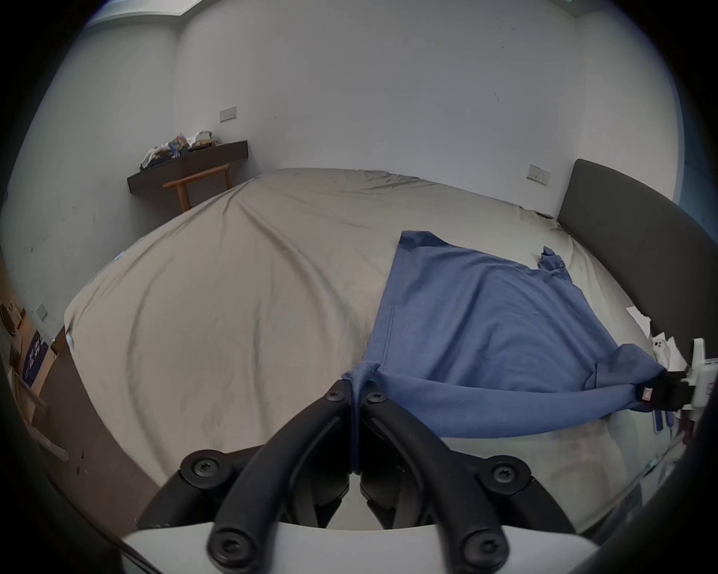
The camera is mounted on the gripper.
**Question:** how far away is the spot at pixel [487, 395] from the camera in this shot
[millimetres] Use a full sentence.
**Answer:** Measured from the camera, the spot at pixel [487, 395] is 155 millimetres away.

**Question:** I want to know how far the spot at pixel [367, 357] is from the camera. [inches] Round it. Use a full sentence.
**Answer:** Relative to the camera, the spot at pixel [367, 357] sits at a depth of 9 inches.

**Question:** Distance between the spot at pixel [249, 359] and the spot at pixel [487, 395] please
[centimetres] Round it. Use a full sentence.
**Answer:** The direct distance between the spot at pixel [249, 359] and the spot at pixel [487, 395] works out to 27 centimetres.

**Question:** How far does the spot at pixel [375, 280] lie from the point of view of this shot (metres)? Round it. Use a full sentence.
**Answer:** The distance from the camera to the spot at pixel [375, 280] is 0.37 metres.

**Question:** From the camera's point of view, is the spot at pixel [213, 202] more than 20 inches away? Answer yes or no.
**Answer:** Yes.

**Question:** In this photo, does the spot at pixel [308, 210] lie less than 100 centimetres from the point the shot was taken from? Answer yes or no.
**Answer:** Yes.

